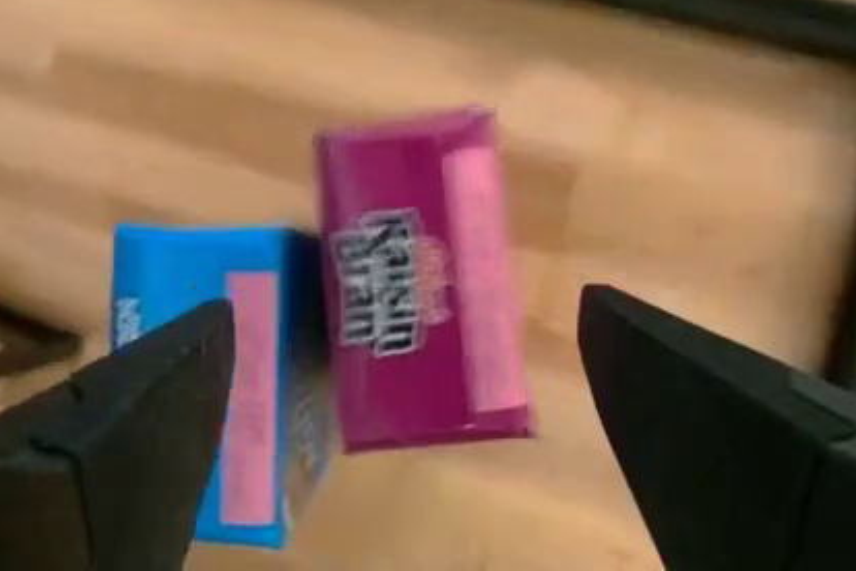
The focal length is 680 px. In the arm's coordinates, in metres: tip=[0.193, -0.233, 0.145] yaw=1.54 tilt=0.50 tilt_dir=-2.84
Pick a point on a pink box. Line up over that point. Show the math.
Pink box: pixel (420, 276)
Spot straight below the gripper: (419, 307)
Gap right in the picture: about 0.000 m
Gap up in the picture: about 0.007 m
Picture right, in the arm's axes = (cos(yaw), sin(yaw)) = (cos(1.54), sin(1.54)) = (0.031, 1.000)
Picture up, in the arm's axes = (-sin(yaw), cos(yaw)) = (-1.000, 0.031)
Move = gap right * picture right + gap up * picture up = 0.000 * (0.031, 1.000) + 0.007 * (-1.000, 0.031) = (-0.007, 0.000) m
New position = tip + move = (0.193, -0.233) + (-0.007, 0.000) = (0.186, -0.233) m
Length of the move = sqrt((-0.007)^2 + 0.000^2) = 0.007 m
Lined up before the move (within 0.02 m)? 0.007 < 0.02, so yes
